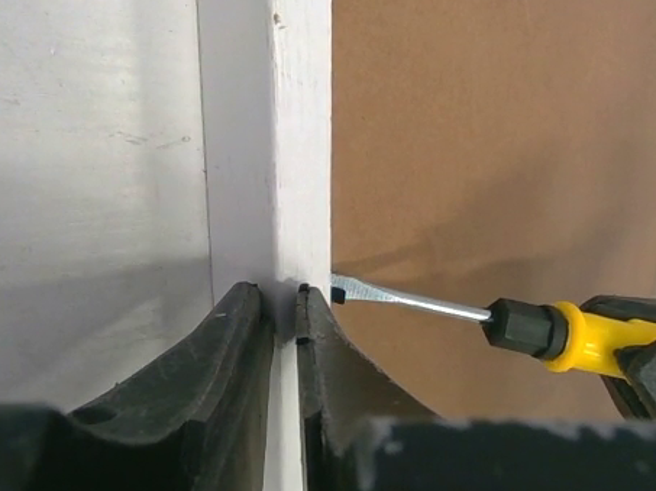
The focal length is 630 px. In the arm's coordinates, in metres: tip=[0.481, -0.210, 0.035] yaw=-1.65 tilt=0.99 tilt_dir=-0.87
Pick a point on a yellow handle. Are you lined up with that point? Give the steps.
Yellow handle: at (601, 335)
Where the gripper would land if lowered straight down: (226, 278)
Offset right in the picture ≈ 0.080 m
Offset up in the picture ≈ -0.021 m
Picture right, in the arm's axes = (cos(yaw), sin(yaw)) = (cos(-1.65), sin(-1.65)) = (-0.079, -0.997)
Picture up, in the arm's axes = (-sin(yaw), cos(yaw)) = (0.997, -0.079)
Move = offset right · picture right + offset up · picture up = 0.080 · (-0.079, -0.997) + (-0.021) · (0.997, -0.079) = (-0.027, -0.078) m
New position = tip + move = (0.481, -0.210) + (-0.027, -0.078) = (0.454, -0.288) m
Distance to move = √((-0.027)² + (-0.078)²) = 0.083 m
Lined up (within 0.02 m)? 0.083 ≥ 0.02, so no
